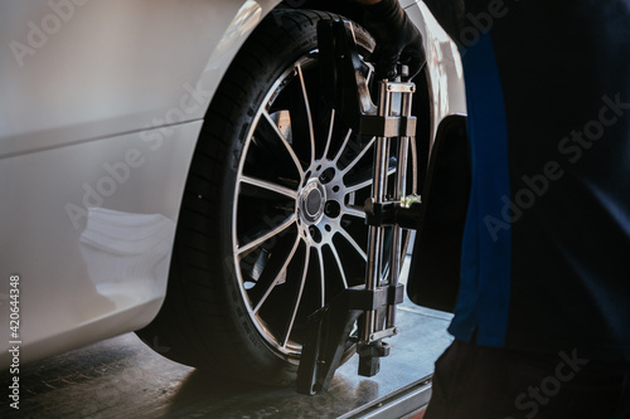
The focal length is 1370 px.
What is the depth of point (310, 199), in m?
2.354
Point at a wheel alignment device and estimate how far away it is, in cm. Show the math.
Position in the image: (376, 214)
Edge pixels: (350, 23), (360, 373)
Span in the image = sqrt((360 - 350)^2 + (373 - 23)^2) = 350 px
Actual span ≈ 59.4 cm
Distance = focal length * actual span / span in the image = 1370 * 59.4 / 350 = 232.5 cm
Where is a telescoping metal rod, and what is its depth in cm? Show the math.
Position in the image: (377, 199)
Edge pixels: (369, 340), (384, 81)
Span in the image = sqrt((384 - 369)^2 + (340 - 81)^2) = 259 px
Actual span ≈ 43.9 cm
Distance = focal length * actual span / span in the image = 1370 * 43.9 / 259 = 232.2 cm
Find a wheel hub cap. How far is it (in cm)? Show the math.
Position in the image: (313, 203)
Edge pixels: (309, 224), (315, 180)
Span in the image = sqrt((315 - 309)^2 + (224 - 180)^2) = 44 px
Actual span ≈ 7.7 cm
Distance = focal length * actual span / span in the image = 1370 * 7.7 / 44 = 239.8 cm
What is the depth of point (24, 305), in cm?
188.3
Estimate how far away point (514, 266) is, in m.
1.565
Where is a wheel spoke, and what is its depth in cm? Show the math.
Position in the image: (297, 297)
Edge pixels: (285, 346), (308, 244)
Span in the image = sqrt((308 - 285)^2 + (346 - 244)^2) = 105 px
Actual span ≈ 18.1 cm
Distance = focal length * actual span / span in the image = 1370 * 18.1 / 105 = 236.2 cm
